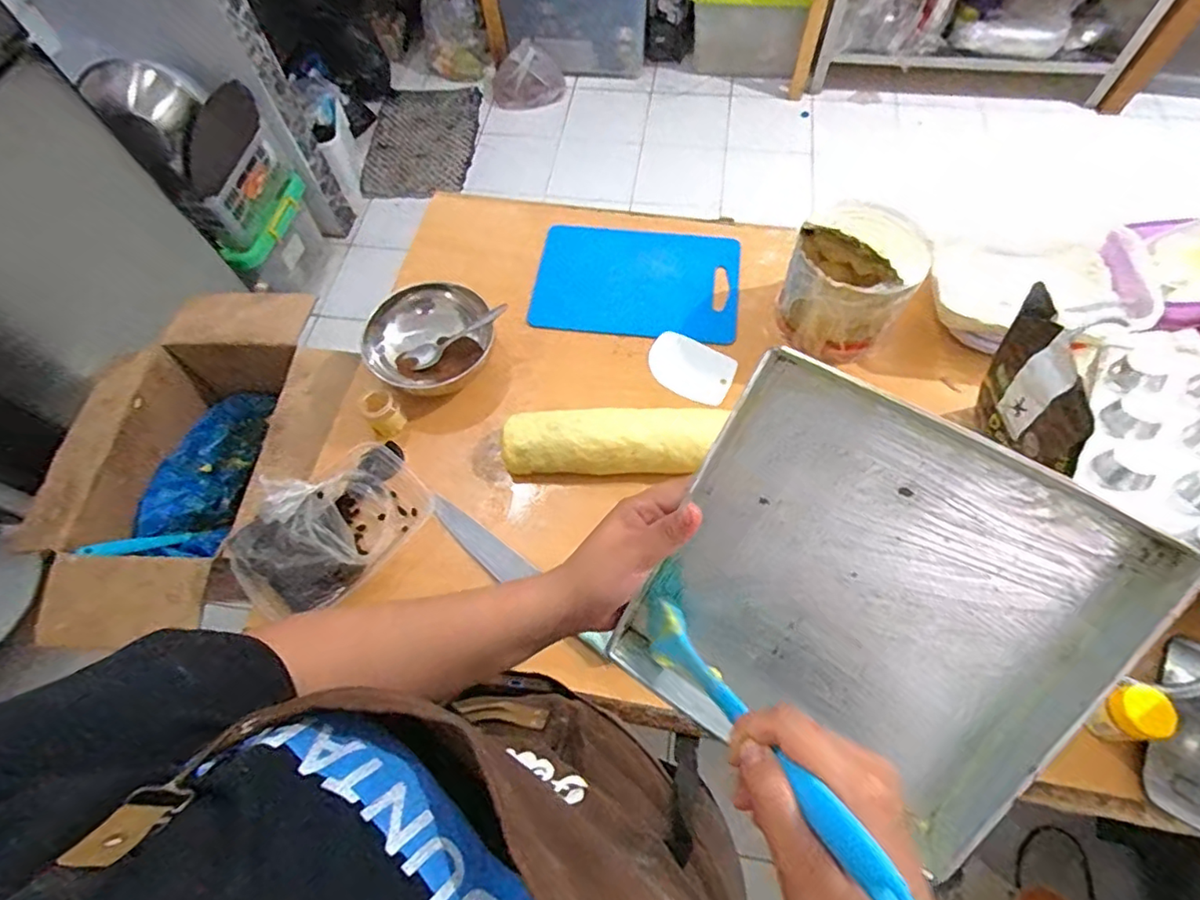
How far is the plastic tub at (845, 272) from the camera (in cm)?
75.2
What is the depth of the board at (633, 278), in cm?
88.2
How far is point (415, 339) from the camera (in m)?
0.748
